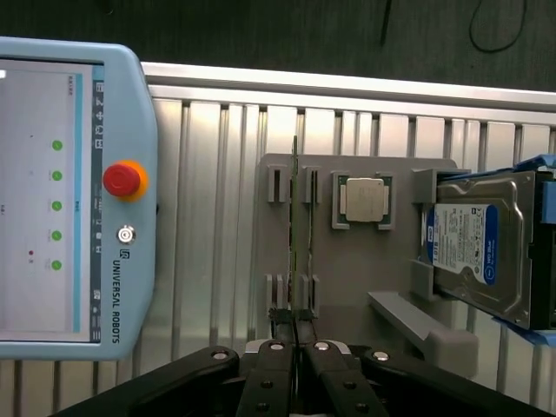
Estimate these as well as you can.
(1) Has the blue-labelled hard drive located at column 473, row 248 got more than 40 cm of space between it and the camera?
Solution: no
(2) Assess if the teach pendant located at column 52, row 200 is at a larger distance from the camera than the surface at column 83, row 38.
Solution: no
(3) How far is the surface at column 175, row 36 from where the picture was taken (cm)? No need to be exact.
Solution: 118
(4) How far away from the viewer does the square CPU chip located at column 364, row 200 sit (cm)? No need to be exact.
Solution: 34
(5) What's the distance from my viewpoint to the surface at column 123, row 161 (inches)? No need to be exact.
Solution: 12
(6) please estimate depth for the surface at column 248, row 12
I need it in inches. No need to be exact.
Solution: 47
